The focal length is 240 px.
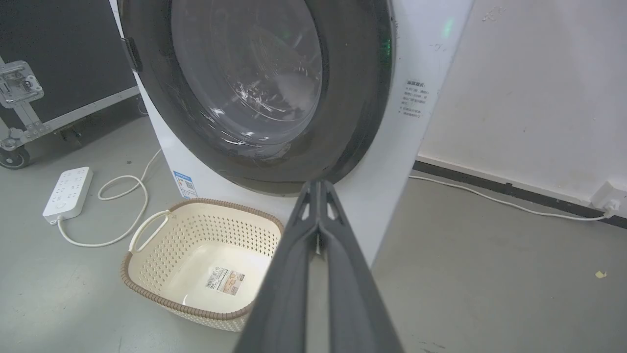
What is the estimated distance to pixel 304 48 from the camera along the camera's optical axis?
359 millimetres

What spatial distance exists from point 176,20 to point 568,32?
902 millimetres

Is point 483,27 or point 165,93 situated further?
point 483,27

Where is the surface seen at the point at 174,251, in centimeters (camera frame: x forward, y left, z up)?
(58.7, 33.7, -18.9)

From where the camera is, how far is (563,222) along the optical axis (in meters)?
0.760

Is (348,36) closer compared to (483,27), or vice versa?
(348,36)

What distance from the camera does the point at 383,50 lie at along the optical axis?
25.5 cm

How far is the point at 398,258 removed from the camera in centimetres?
66.0

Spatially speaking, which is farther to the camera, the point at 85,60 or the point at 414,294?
the point at 85,60

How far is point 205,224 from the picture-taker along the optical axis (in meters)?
0.626

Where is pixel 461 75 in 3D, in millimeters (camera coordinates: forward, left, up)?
(717, -459, 302)

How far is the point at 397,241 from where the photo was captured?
2.310 feet

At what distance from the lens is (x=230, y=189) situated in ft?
1.999

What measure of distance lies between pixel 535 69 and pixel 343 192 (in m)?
0.670

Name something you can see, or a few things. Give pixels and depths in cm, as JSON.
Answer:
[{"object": "door", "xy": [254, 88], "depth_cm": 44.9}]

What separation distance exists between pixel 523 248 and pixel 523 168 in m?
0.273

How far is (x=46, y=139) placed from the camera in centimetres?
101.0

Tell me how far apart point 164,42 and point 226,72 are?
0.114 metres
